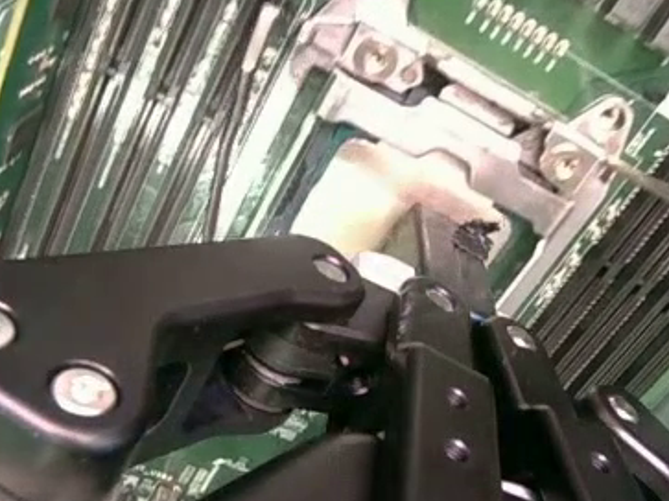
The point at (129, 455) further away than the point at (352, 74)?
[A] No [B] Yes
A
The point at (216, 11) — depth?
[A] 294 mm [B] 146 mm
B
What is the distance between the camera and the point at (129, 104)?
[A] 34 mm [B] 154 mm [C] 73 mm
B
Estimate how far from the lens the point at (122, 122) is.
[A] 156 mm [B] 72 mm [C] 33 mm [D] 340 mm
A
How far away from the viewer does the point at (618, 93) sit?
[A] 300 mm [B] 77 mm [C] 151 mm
C
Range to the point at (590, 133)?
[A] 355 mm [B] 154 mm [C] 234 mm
B
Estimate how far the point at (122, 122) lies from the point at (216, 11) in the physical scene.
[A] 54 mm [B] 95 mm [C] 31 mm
C
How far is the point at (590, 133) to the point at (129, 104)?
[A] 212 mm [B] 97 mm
B
